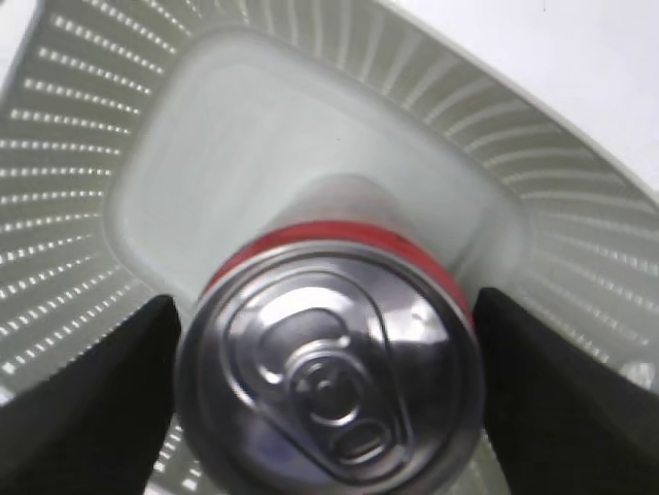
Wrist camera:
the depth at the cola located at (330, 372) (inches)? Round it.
4 inches
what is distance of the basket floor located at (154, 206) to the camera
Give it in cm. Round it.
23 centimeters
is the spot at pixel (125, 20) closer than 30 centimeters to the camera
Yes
